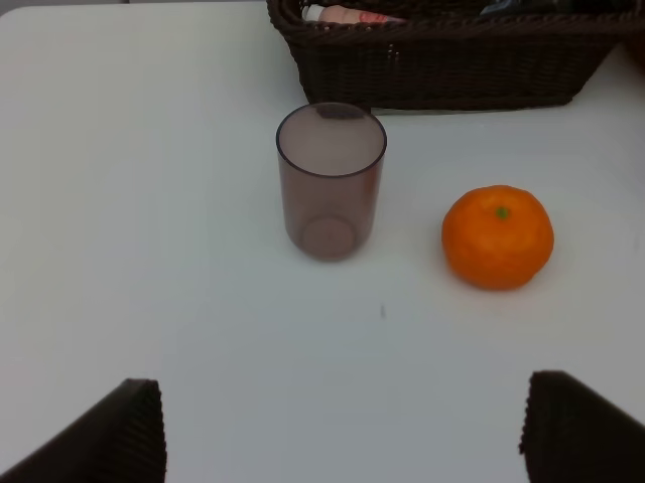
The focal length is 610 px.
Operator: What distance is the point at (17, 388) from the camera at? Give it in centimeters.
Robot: 38.2 centimeters
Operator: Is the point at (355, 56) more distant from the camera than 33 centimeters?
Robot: Yes
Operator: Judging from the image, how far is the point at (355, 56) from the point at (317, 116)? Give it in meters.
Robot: 0.097 meters
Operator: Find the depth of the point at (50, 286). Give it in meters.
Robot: 0.426 meters
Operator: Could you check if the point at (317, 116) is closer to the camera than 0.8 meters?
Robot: Yes
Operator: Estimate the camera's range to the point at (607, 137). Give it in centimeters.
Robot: 52.8 centimeters
